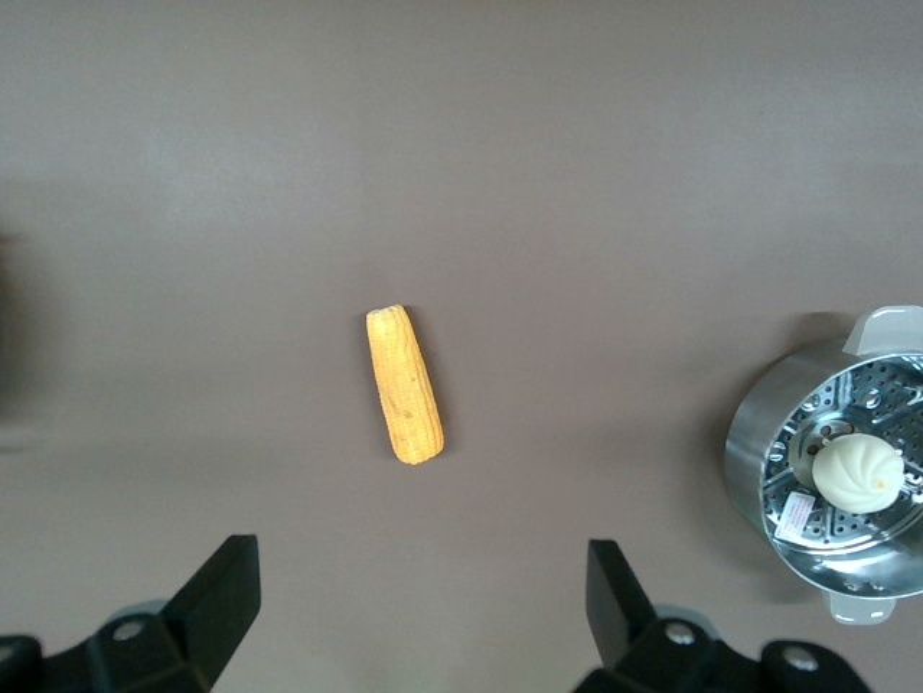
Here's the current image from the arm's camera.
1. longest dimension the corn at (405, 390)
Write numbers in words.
fifteen centimetres
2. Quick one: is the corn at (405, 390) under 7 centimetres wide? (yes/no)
yes
